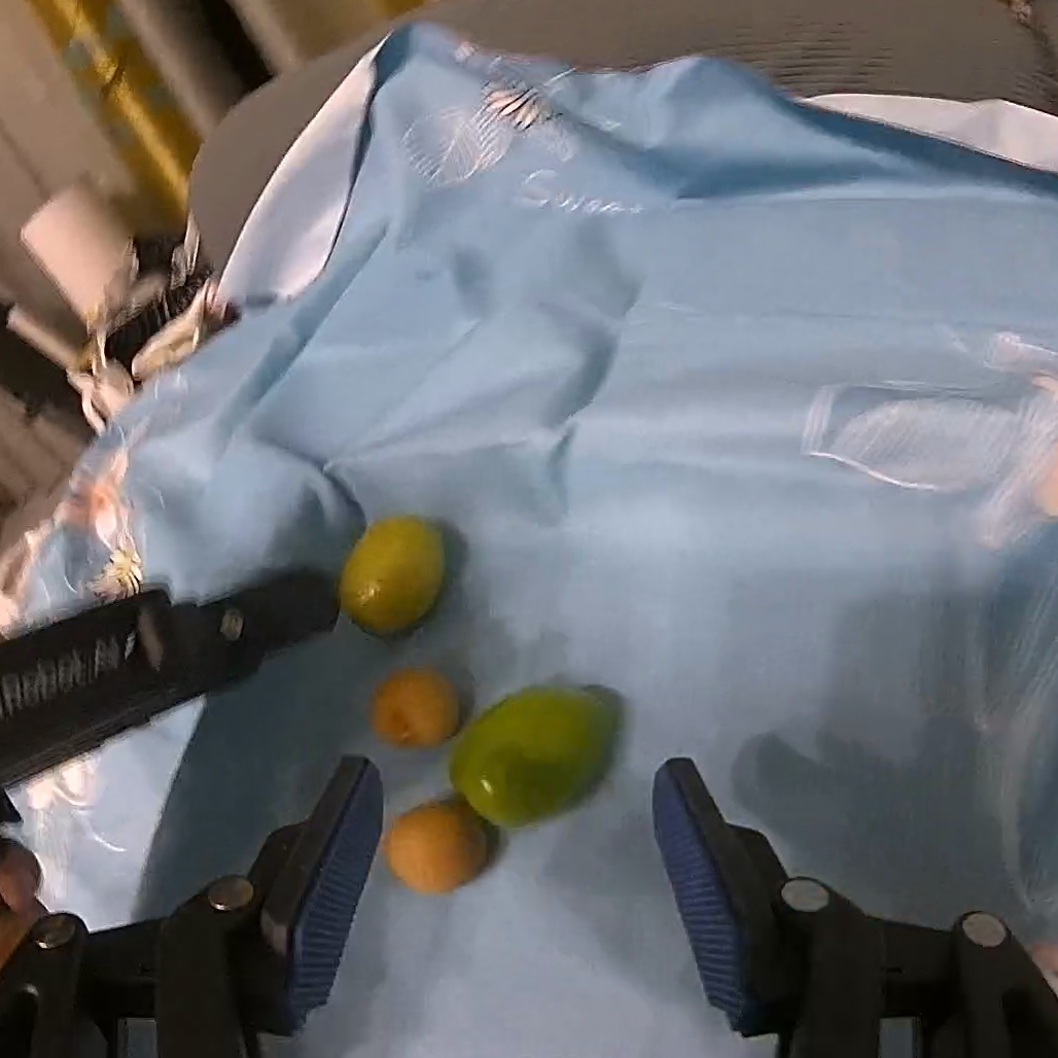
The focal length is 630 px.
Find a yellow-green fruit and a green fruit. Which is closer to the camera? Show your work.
Yellow-green fruit: pixel (393, 569), depth: about 20.8 cm
Green fruit: pixel (535, 750), depth: about 15.9 cm
Compare the depths: 15.9 < 20.8
Closer: green fruit
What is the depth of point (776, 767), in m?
0.16
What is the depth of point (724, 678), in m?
0.17
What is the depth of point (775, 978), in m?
0.06
